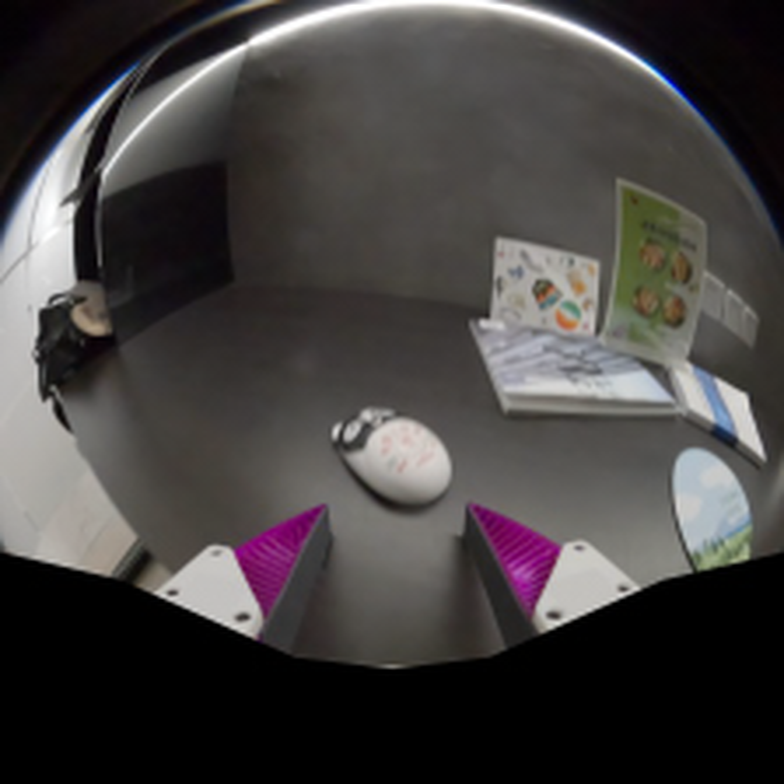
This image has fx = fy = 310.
> Given the booklet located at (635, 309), is the small white mouse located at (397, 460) left or right of it in the image?
left
> The small white mouse is where the booklet needs to go. Does it have to move closer to the camera or farther from the camera?
closer
> Robot gripper fingers open to 4 centimetres: is the small white mouse narrow enough to fit between them? (Y/N)
N
> Up or down in the image: which way must the small white mouse move to reach the booklet?
up
